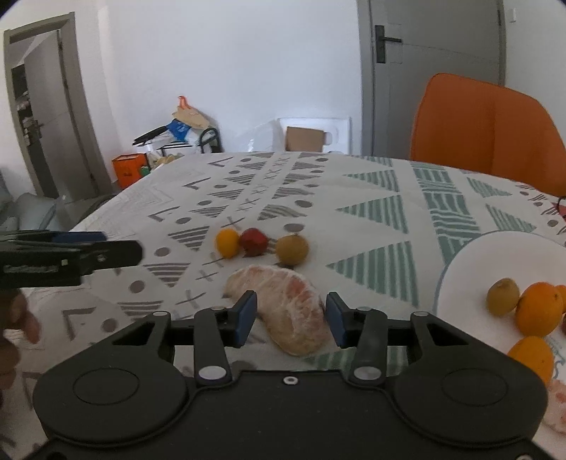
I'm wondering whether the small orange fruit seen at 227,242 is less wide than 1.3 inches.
Yes
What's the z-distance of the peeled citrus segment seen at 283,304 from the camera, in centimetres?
That's 13.5 centimetres.
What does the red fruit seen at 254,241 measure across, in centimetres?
About 2.3 centimetres.
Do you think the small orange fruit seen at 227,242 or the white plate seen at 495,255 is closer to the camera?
The white plate is nearer.
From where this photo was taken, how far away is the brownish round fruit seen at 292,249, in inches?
Somewhere near 8.2 inches.
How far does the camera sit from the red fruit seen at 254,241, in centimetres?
Estimated at 22.4 centimetres.
